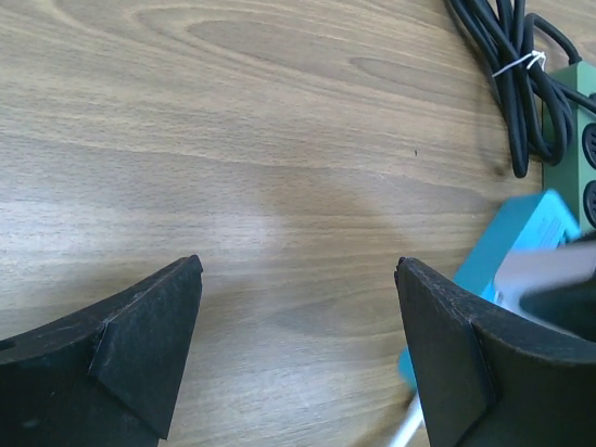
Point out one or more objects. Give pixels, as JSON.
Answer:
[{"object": "bundled black cord", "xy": [519, 116]}, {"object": "white tie", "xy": [539, 56]}]

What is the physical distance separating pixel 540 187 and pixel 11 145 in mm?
331

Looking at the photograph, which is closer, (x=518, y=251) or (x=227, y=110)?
(x=227, y=110)

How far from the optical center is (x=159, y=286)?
0.115 metres

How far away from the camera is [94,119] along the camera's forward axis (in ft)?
0.615

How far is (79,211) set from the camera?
0.181 metres

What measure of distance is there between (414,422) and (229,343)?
119 millimetres

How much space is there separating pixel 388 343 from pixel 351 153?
111 millimetres

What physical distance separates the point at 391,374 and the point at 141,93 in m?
0.197

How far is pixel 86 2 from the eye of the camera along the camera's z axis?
7.49 inches

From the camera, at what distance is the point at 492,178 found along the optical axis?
0.293 m

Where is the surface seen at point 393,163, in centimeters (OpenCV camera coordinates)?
(5.8, -3.7, 25.6)

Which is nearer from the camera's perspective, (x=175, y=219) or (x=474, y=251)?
(x=175, y=219)

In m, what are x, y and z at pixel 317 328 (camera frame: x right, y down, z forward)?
(0.010, 0.055, 0.223)

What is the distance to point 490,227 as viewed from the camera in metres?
0.283

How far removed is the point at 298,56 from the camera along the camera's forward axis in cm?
23.4

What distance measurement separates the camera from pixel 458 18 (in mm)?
295

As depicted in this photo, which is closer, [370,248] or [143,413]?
[143,413]
